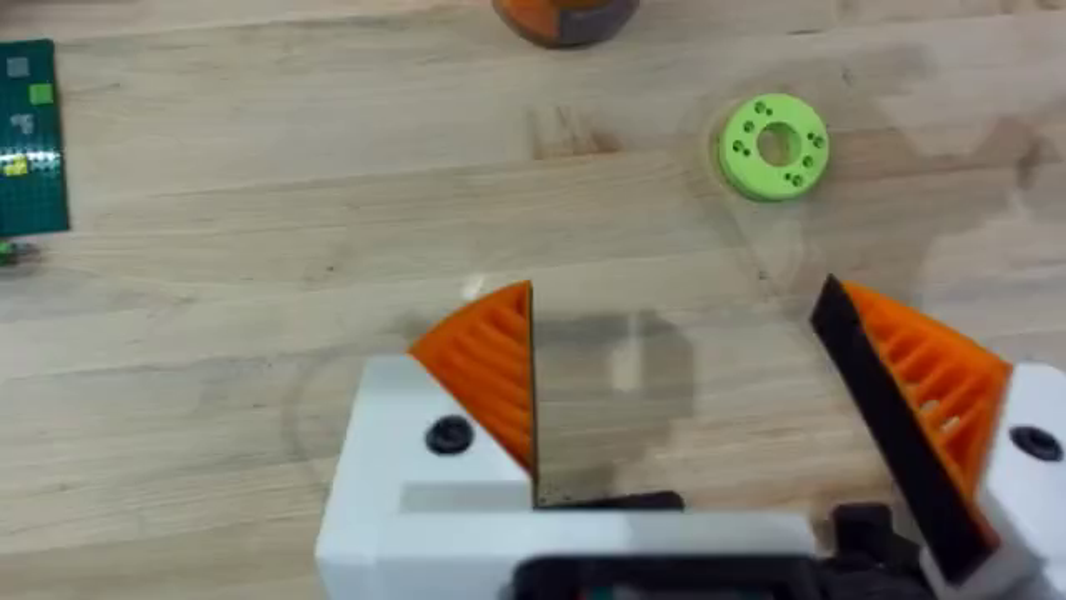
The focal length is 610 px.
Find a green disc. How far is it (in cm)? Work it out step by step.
Pixel: (775, 115)
Edges: (718, 147), (828, 147)
Size in the image = 828 − 718 = 110 px
True size ≈ 9.4 cm
Distance from the camera = focal length × true size / size in the image = 610 × 9.4 / 110 = 52.1 cm
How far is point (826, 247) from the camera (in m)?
0.52
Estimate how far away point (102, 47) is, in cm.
50.1
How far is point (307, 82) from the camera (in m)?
0.51
